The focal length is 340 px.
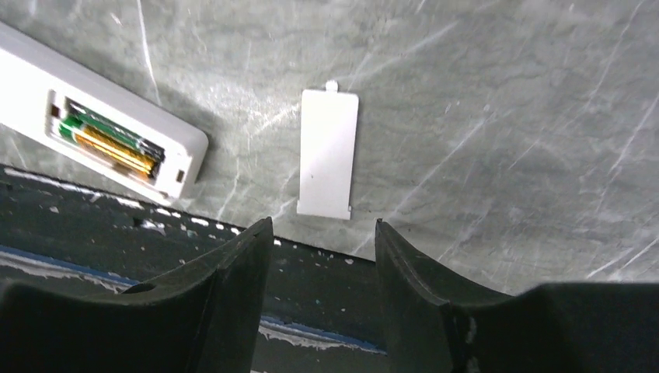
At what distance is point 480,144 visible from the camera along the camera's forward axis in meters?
0.14

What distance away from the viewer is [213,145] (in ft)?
0.53

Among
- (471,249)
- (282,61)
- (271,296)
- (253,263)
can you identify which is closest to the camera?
(253,263)

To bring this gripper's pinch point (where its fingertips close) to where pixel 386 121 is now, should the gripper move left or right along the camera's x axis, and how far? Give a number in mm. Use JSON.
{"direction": "right", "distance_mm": 28}

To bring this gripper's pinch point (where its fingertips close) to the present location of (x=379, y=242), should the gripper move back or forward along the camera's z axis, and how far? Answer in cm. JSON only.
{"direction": "back", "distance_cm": 2.4}

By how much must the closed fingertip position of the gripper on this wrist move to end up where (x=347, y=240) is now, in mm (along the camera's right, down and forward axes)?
(12, 10, 27)

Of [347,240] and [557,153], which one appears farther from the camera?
[347,240]

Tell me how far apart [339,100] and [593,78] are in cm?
9.8

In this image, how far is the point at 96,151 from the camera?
150 mm

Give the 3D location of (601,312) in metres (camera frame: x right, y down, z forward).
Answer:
(0.025, 0.012, 0.031)

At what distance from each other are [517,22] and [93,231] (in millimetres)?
238

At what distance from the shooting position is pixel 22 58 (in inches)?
5.19

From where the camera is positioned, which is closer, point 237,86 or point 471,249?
point 237,86

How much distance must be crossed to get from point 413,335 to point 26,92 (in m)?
0.17

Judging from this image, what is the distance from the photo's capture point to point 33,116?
0.14 meters

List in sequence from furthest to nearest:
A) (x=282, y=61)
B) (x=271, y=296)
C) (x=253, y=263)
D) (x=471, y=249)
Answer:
(x=271, y=296), (x=471, y=249), (x=282, y=61), (x=253, y=263)

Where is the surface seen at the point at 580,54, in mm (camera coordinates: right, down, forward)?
(91, -48, 124)

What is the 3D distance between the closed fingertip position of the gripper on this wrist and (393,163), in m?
0.04

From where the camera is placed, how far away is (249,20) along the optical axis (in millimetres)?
133

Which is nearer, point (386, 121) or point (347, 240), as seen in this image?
point (386, 121)

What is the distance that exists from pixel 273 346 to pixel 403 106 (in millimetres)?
170

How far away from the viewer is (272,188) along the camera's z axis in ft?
0.55

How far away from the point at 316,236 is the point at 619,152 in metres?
0.14

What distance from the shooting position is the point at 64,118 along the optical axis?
0.474ft

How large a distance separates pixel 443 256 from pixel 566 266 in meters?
0.06

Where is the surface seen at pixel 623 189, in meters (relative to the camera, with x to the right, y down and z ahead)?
(0.126, 0.002, 0.145)

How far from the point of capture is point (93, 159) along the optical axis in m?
0.15
